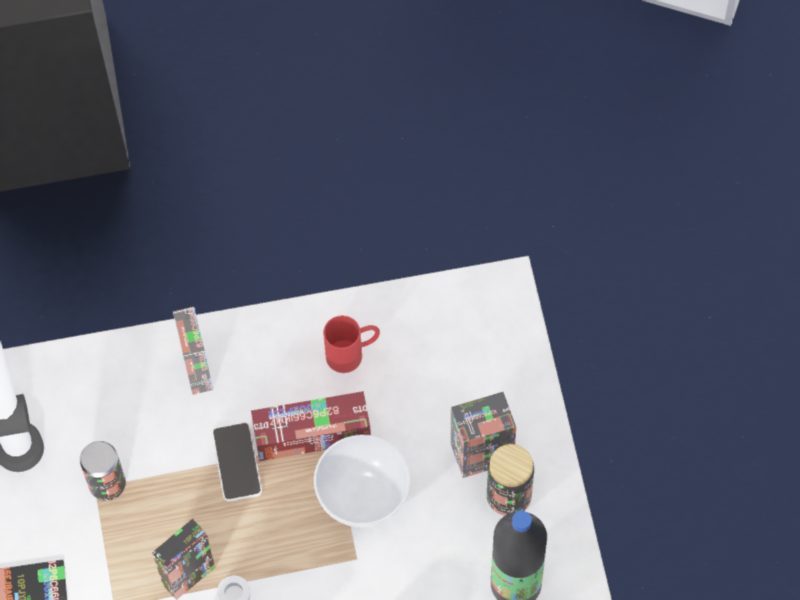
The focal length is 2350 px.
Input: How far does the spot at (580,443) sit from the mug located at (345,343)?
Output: 3.4 feet
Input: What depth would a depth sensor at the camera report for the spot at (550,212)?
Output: 17.5 feet
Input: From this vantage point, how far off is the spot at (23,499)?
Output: 13.4 feet
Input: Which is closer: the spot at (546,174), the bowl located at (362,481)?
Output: the bowl located at (362,481)
